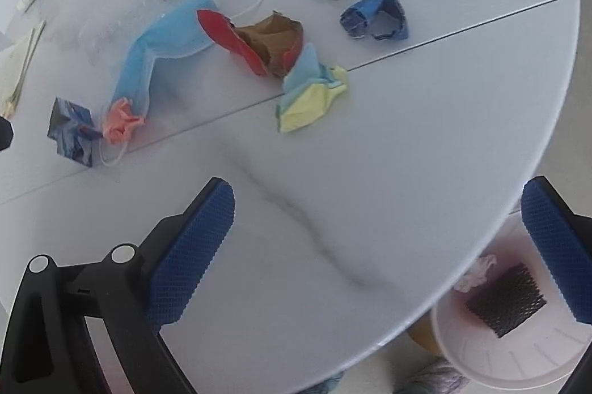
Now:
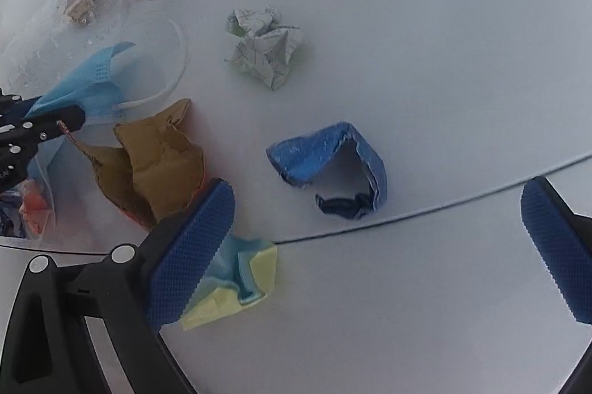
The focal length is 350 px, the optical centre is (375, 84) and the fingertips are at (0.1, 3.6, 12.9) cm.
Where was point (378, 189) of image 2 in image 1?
[405, 22]
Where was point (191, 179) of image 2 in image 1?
[292, 40]
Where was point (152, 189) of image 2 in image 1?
[269, 43]
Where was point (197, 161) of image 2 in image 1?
[296, 32]
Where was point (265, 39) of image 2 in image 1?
out of view
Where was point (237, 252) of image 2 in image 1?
[323, 67]
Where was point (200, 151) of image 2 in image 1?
[299, 25]
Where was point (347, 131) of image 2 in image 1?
out of view
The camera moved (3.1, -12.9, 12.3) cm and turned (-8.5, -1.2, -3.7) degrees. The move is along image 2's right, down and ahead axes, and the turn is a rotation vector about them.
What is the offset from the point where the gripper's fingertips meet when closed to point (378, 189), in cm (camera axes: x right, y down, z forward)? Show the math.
Match in image 1: (405, 22)
Lens distortion: small
Without the rotation = (405, 22) rotated by (8.5, 1.2, 3.7) degrees = (420, -31)
Shift in y = -31 − 189 = -220 px
Pixels from centre = -31 − 84 = -115 px
Depth = (focal length × move down − pixels from centre × move ahead) / shift = (350 × (-12.9) − (-115) × 12.3) / (-220) = (-4515 − (-1414.5)) / (-220) = -3100.5 / (-220) = 14.1 cm
Right of the camera ≈ 0.1 cm
Down from the camera ≈ 4.4 cm
From the fingertips = (right, down, depth) − fingertips = (0.1, 4.4, 14.1) − (0.1, 3.6, 12.9) = (0.0, 0.8, 1.2) cm
Between the fingers? maybe
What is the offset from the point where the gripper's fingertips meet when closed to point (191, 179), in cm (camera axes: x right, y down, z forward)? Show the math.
Match in image 1: (292, 40)
Lens distortion: too large to triangulate
Depth by eye ≈ 14.5 cm
Right of the camera ≈ -8.7 cm
Down from the camera ≈ 4.5 cm
From the fingertips = (right, down, depth) − fingertips = (-8.7, 4.5, 14.5) − (0.1, 3.6, 12.9) = (-8.8, 0.9, 1.6) cm
Between the fingers? no
